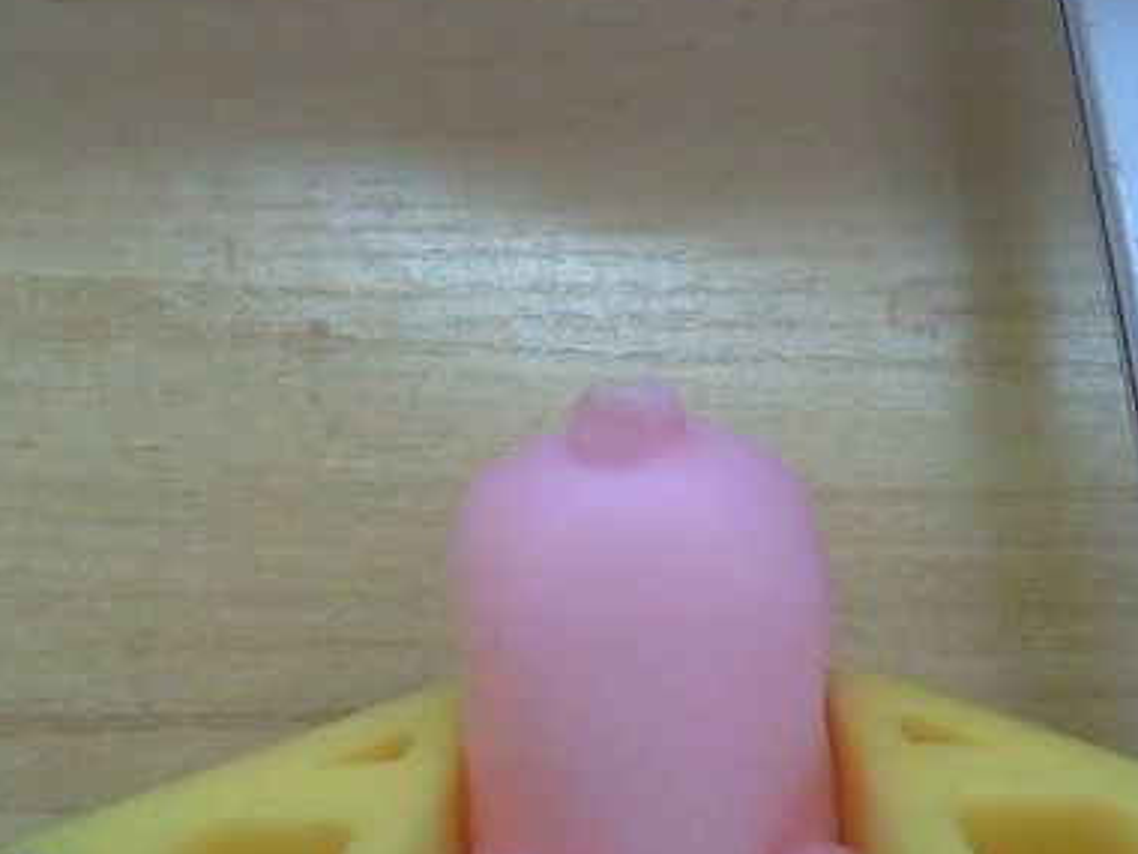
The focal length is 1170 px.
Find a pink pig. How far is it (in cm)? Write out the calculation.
Position in the image: (642, 588)
Endpoints: (465, 696), (822, 696)
Apparent size = 822 - 465 = 357 px
Actual size ≈ 2.4 cm
Distance from the camera = focal length * actual size / apparent size = 1170 * 2.4 / 357 = 7.9 cm
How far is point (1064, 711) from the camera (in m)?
0.107
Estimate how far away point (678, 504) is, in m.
0.076
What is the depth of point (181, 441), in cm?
11.7
